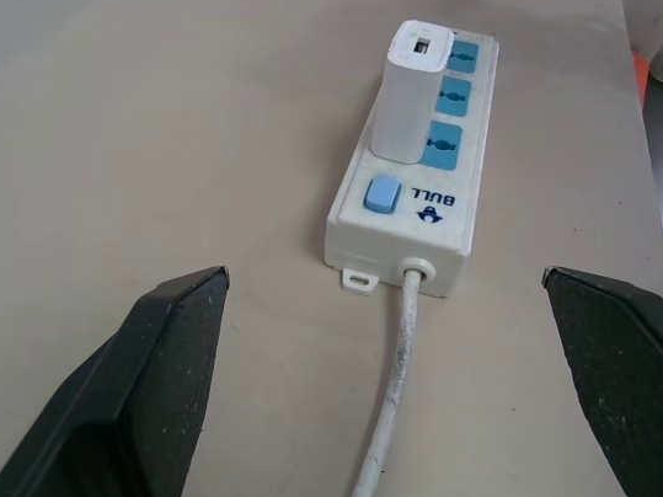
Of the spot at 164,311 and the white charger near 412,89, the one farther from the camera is the white charger near 412,89.
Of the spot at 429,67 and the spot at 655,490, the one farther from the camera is the spot at 429,67.
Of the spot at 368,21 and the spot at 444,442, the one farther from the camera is the spot at 368,21.
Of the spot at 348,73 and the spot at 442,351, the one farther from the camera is the spot at 348,73.
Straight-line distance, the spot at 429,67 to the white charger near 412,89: 0.010 m.
